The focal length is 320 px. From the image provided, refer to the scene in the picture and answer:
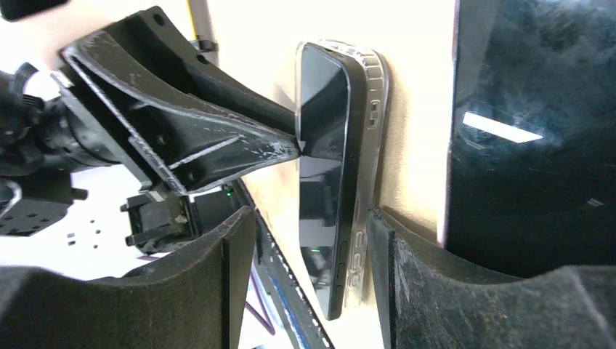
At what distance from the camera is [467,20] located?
7.8cm

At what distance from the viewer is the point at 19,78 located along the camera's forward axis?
7.57 inches

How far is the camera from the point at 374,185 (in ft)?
0.496

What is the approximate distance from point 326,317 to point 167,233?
29.3 cm

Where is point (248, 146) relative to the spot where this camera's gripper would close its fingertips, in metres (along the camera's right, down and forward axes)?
(-0.037, -0.035, 0.036)

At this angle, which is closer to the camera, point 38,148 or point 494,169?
point 494,169

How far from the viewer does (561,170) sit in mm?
66

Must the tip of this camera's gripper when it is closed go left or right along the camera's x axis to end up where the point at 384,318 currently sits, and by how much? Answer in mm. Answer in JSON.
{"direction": "right", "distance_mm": 26}

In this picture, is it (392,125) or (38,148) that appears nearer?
(392,125)

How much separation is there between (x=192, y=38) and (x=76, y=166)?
252 mm

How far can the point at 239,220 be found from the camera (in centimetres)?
12.1

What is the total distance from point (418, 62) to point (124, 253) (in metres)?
0.427

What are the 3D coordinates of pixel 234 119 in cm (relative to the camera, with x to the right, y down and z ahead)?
(-4.4, -3.3, 17.5)

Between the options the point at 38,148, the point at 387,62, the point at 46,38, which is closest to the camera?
the point at 387,62

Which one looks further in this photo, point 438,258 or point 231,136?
point 231,136

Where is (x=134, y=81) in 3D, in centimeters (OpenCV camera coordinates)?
(-9.2, -5.0, 16.1)

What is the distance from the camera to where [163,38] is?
186mm

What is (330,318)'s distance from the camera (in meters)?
0.180

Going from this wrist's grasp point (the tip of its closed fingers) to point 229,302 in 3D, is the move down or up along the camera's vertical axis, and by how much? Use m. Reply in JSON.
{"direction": "down", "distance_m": 0.025}

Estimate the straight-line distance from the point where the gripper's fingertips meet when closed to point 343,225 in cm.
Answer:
1.7

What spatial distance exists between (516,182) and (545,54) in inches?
1.15

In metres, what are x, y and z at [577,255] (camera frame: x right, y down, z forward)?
(0.057, 0.016, 0.068)

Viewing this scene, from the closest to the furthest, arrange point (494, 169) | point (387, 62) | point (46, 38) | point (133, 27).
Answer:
point (494, 169) < point (387, 62) < point (46, 38) < point (133, 27)

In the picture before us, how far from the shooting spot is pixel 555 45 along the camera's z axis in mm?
62

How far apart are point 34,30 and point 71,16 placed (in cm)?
2.1

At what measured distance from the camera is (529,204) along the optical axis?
0.075m

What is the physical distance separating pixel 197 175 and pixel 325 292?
0.108 m
